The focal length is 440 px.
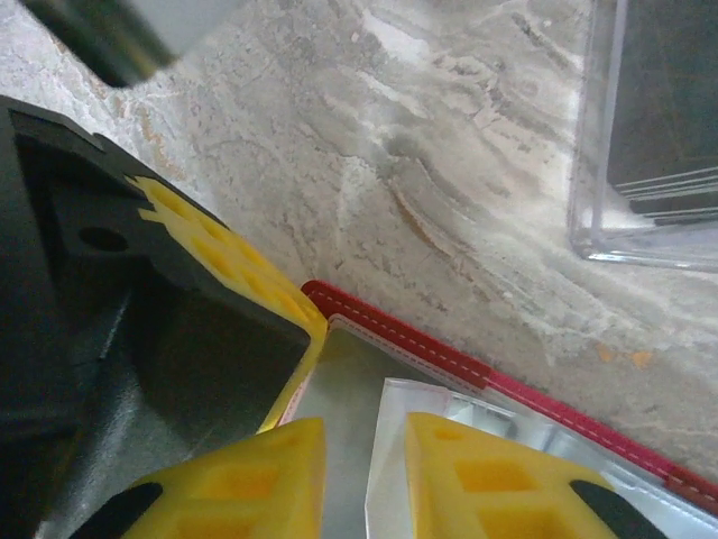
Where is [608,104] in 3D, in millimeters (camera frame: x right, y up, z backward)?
(61, 40, -106)

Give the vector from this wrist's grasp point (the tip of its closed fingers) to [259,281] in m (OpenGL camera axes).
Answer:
(-0.023, 0.033, -0.001)

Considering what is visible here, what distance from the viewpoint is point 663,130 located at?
0.102 m

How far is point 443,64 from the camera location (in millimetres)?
121

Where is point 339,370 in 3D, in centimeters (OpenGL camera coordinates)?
(-0.6, -2.9, -12.8)

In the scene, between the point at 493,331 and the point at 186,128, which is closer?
the point at 493,331

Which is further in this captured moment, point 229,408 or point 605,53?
point 605,53

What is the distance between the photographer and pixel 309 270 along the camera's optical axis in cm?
13.3

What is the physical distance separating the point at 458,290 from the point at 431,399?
0.030m

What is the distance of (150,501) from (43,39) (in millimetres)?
202

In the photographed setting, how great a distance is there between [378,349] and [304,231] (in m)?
0.042

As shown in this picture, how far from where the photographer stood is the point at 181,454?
0.080m

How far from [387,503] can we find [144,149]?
0.469ft

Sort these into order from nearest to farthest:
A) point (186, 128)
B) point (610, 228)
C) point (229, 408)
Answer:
1. point (229, 408)
2. point (610, 228)
3. point (186, 128)

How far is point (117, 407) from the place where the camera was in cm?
6.6

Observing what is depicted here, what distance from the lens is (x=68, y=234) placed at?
0.057m

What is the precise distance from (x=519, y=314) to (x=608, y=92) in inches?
2.31

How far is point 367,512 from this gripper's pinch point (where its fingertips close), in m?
0.042

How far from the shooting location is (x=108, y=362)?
6.5cm

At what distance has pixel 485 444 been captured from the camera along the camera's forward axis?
0.075m

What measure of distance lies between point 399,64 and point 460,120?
0.99 inches

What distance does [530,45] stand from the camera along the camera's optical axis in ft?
0.370

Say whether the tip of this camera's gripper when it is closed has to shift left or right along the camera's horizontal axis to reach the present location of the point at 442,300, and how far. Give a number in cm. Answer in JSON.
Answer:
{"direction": "right", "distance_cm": 2.1}

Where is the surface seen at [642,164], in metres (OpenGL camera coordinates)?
(0.067, 0.025, -0.103)

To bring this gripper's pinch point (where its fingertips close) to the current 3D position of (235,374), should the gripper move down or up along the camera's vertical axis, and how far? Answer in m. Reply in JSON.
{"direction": "up", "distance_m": 0.017}

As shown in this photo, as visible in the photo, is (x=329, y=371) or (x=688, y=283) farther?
(x=329, y=371)

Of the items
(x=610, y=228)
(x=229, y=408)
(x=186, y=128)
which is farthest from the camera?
(x=186, y=128)
